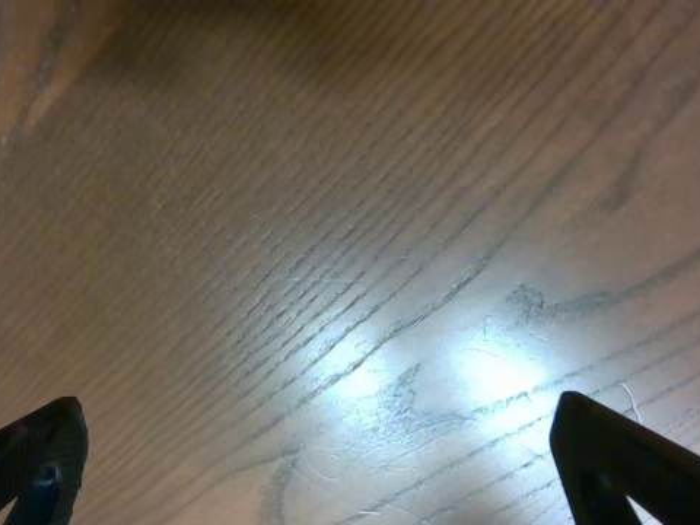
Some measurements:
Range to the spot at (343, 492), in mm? 232 mm.
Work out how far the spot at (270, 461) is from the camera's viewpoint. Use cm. Maybe 22.6 cm.
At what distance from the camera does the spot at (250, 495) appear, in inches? 9.2 in, roughly.
